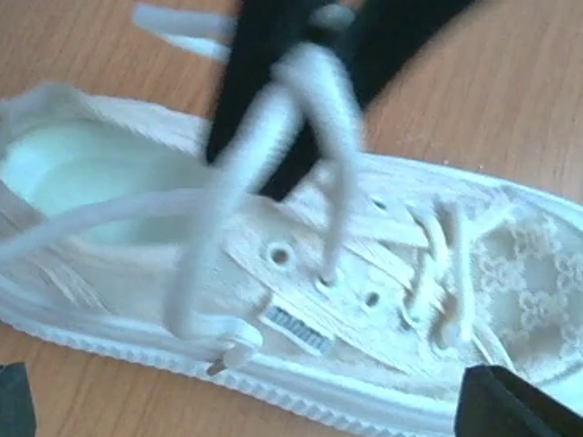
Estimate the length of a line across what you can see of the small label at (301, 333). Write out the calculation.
Physical size ≈ 2.2 cm
Edges: (265, 312), (329, 350)
Size in pixels = sqrt((329 - 265)^2 + (350 - 312)^2) = 74 px
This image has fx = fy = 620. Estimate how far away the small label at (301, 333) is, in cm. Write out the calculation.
Distance = focal length * physical size / size in pixels = 620 * 2.2 / 74 = 18.4 cm
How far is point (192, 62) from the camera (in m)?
0.267
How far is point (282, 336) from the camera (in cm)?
18.3
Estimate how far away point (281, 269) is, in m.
0.183
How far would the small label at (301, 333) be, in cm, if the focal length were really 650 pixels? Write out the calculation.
Distance = focal length * physical size / size in pixels = 650 * 2.2 / 74 = 19.3 cm
